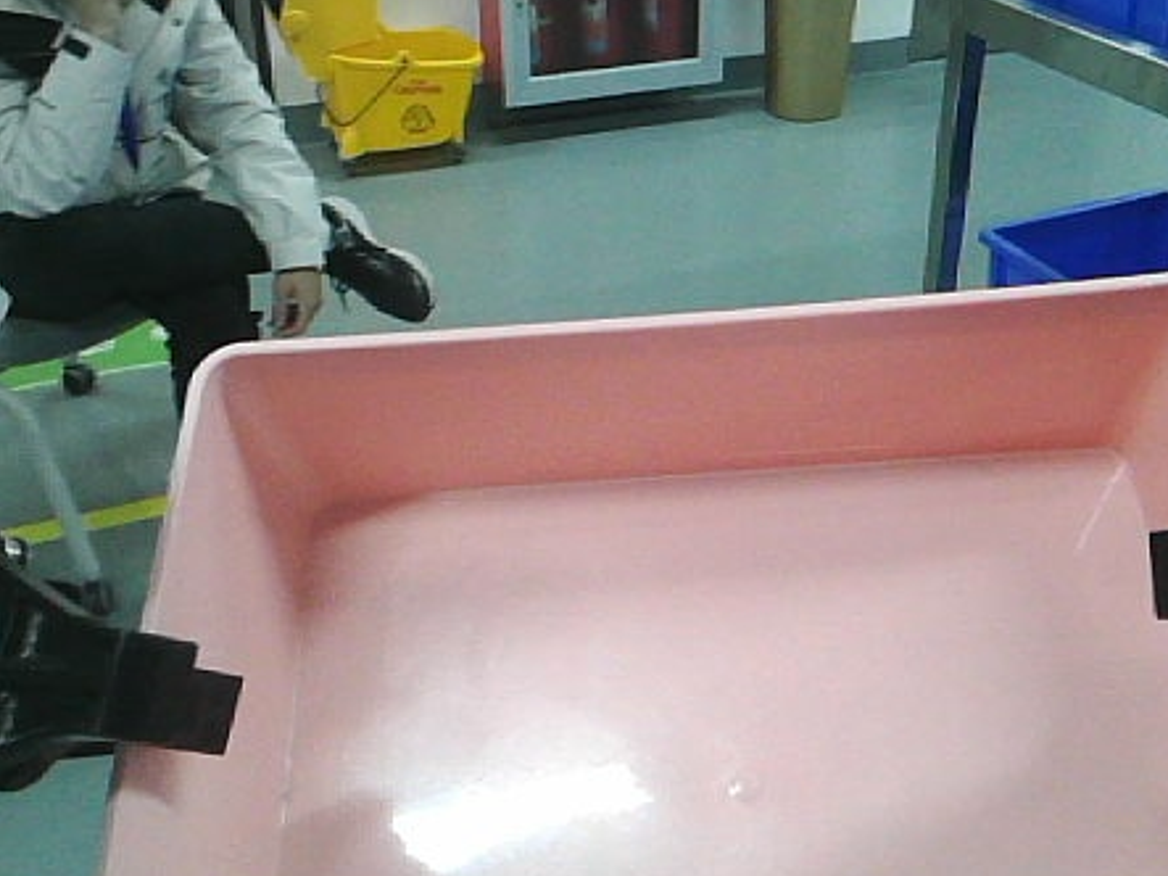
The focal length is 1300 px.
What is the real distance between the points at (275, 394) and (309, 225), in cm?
150.6
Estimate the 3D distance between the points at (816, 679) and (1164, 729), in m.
0.113
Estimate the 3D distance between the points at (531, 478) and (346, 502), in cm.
6.8
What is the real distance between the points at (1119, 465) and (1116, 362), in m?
0.057
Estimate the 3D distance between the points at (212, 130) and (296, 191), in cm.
19.7
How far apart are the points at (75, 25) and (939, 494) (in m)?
1.573
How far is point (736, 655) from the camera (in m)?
0.440
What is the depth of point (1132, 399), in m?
0.453
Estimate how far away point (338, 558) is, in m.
0.467
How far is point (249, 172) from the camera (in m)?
1.883
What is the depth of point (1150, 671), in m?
0.433
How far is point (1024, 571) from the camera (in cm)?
45.3
